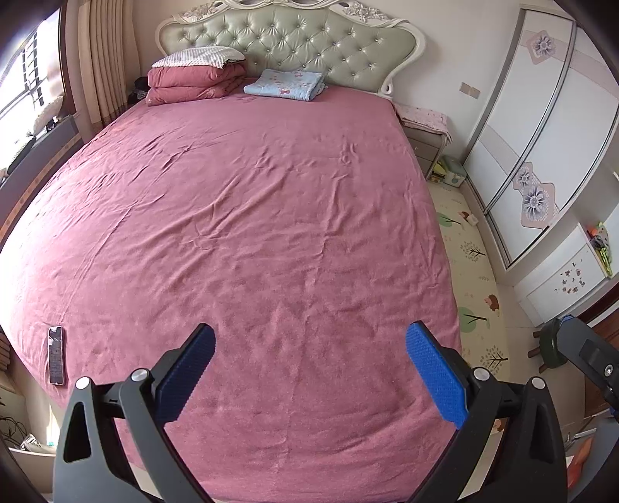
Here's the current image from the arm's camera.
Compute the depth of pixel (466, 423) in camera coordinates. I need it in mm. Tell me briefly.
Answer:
The distance between the lens and pixel (466, 423) is 47 millimetres.
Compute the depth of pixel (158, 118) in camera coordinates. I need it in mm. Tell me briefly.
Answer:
The distance between the lens and pixel (158, 118) is 1004 millimetres.
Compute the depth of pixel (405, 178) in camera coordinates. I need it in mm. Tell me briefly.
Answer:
The distance between the lens and pixel (405, 178) is 809 millimetres.
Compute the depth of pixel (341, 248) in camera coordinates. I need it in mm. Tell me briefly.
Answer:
The distance between the lens and pixel (341, 248) is 577 millimetres.
